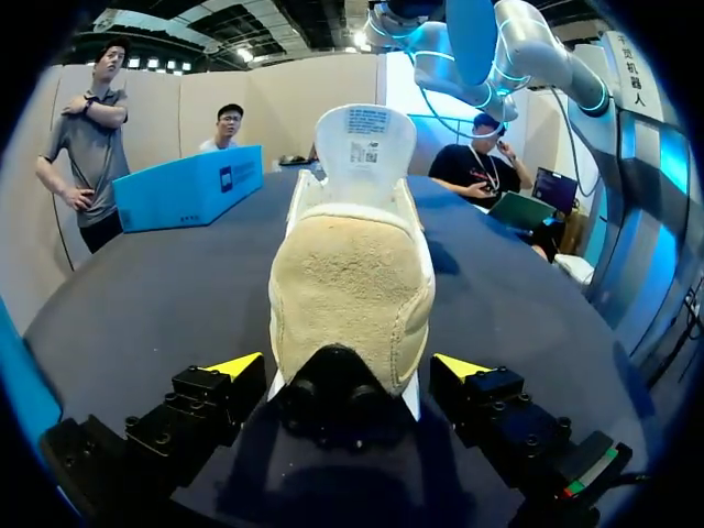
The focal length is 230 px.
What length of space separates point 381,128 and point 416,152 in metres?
2.03

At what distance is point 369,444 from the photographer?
0.11 metres

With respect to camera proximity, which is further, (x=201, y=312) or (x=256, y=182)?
(x=256, y=182)

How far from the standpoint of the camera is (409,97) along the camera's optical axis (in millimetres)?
1524

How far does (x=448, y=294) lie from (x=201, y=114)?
2.74 meters

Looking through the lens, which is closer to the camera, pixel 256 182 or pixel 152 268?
pixel 152 268

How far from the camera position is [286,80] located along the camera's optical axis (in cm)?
178.5

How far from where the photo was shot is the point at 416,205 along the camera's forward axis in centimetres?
52.9

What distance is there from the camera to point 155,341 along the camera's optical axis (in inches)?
5.90

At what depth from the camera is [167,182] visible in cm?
32.8

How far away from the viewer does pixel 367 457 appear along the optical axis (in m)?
0.10

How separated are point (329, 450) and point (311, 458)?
1.1cm

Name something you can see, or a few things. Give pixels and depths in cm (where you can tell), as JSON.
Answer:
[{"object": "tongue", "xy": [365, 136], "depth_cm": 15.8}, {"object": "shoe", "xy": [352, 276]}]

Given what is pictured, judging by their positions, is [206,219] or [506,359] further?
[206,219]

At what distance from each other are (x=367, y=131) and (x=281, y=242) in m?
0.22

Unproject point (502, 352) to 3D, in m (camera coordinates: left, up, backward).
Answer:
(-0.133, -0.073, -0.162)

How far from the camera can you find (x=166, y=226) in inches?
14.87

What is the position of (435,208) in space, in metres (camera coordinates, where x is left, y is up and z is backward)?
(-0.202, 0.144, -0.515)
